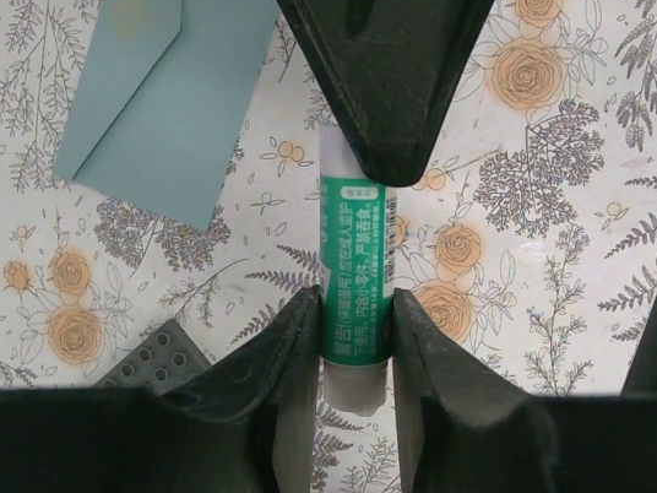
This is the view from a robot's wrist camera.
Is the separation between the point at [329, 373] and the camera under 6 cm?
no

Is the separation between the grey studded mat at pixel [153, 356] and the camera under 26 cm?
no

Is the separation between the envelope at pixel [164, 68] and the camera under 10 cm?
no

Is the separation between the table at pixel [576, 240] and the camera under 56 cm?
yes

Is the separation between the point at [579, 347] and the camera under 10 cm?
no

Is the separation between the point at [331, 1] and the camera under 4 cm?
no

